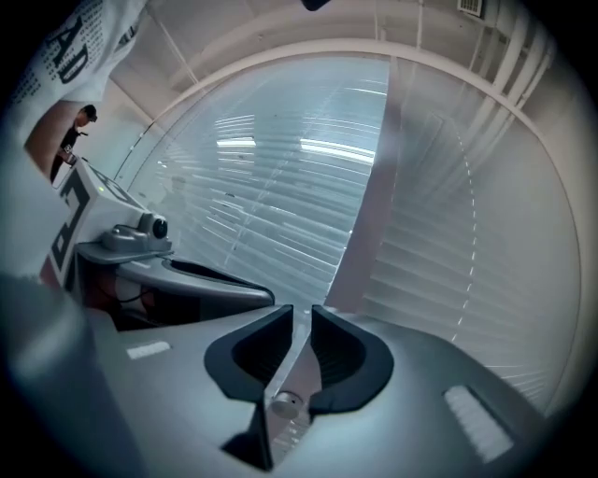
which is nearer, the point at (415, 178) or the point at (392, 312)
The point at (392, 312).
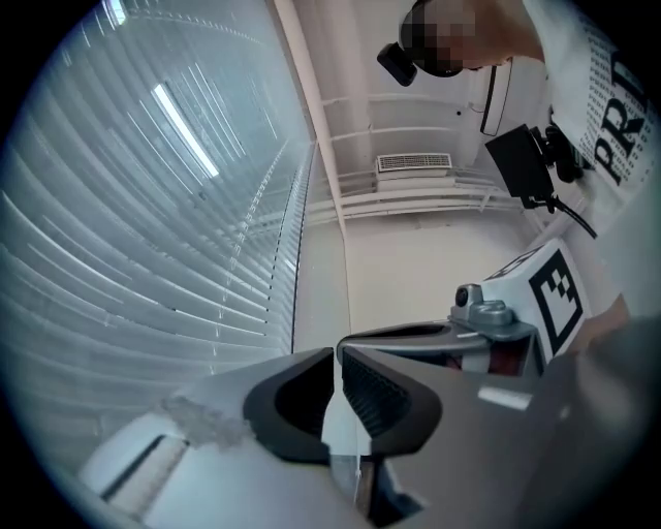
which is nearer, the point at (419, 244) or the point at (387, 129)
The point at (387, 129).
